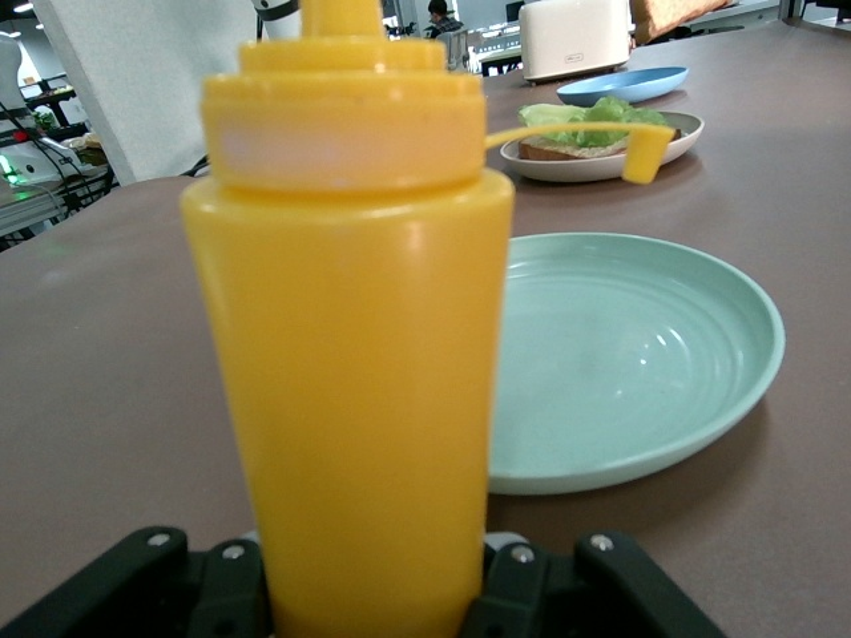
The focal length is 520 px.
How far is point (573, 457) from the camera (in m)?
0.181
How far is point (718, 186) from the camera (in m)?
0.408
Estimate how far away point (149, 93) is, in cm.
108.6
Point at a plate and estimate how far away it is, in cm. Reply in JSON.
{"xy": [642, 344], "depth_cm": 23.8}
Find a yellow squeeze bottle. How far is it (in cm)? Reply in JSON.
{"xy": [347, 219], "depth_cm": 5.9}
